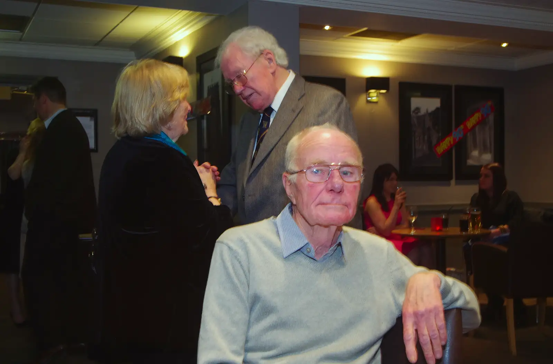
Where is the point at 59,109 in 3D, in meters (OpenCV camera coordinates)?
(-1.42, -0.47, 3.82)

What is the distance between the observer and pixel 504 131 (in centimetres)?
815

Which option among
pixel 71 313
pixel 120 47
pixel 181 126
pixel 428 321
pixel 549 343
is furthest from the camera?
pixel 120 47

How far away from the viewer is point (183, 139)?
6383mm

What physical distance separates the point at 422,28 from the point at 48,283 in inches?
154

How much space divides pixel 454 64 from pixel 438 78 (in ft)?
1.06

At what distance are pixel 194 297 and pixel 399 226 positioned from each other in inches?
160

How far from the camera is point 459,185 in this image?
25.7 feet

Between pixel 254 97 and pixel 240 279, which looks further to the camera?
pixel 254 97

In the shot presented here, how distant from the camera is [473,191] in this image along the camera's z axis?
7.89 m

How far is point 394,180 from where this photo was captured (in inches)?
226

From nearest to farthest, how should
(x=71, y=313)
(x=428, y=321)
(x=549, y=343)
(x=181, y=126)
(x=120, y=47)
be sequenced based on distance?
(x=428, y=321), (x=181, y=126), (x=71, y=313), (x=549, y=343), (x=120, y=47)

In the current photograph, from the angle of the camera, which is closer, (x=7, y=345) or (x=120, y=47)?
(x=7, y=345)

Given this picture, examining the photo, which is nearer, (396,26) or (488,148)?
(396,26)

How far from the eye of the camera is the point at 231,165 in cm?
260

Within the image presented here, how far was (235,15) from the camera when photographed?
4.68 metres

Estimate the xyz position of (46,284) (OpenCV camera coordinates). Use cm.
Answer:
(-155, 69, 393)

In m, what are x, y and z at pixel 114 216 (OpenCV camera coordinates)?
(-0.54, 0.12, 1.93)

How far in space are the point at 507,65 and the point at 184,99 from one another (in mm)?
7092

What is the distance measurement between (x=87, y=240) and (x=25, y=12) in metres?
2.78

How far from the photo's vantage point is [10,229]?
16.4 ft

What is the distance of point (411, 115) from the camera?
7.51 m

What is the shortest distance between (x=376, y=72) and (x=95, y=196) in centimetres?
466
